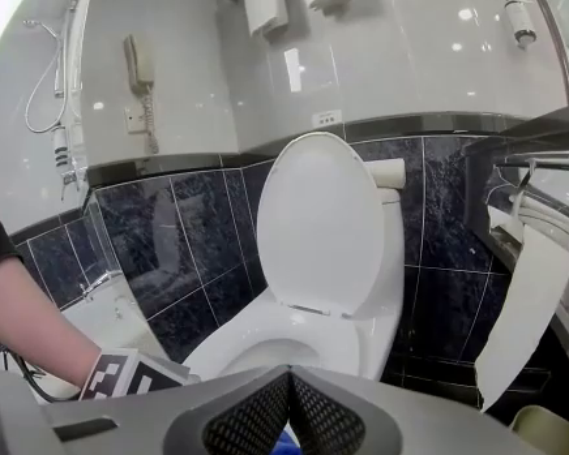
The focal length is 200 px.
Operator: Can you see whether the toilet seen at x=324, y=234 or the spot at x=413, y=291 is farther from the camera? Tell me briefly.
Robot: The spot at x=413, y=291.
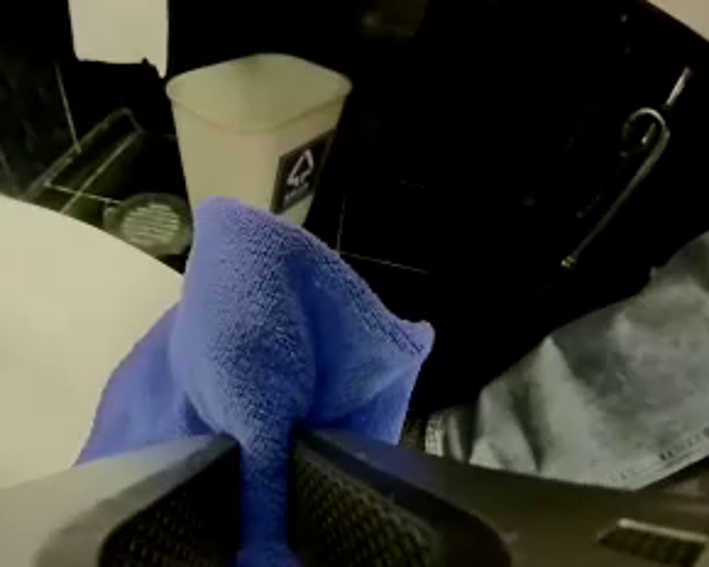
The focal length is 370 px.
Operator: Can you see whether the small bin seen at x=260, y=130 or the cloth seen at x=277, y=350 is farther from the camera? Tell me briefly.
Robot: The small bin.
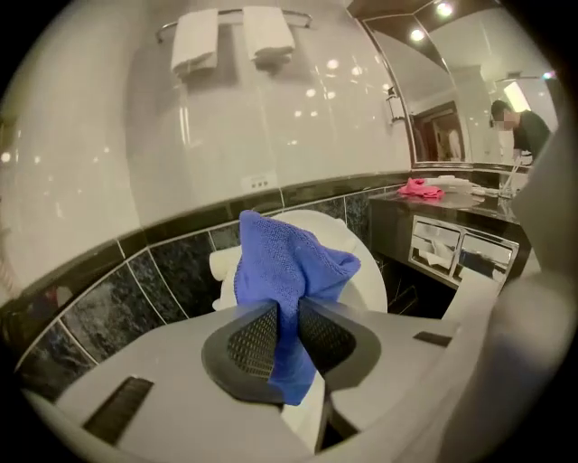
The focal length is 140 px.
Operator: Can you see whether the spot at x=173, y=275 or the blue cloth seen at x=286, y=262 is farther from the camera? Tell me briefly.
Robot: The spot at x=173, y=275.
